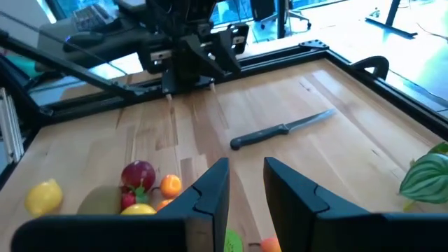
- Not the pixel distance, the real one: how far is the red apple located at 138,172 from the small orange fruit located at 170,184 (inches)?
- approximately 1.9 in
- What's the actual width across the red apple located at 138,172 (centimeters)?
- approximately 4.8 cm
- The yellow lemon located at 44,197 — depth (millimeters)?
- approximately 327 mm
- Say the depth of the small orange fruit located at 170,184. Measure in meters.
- approximately 0.325 m
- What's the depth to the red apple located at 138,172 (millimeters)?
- approximately 327 mm
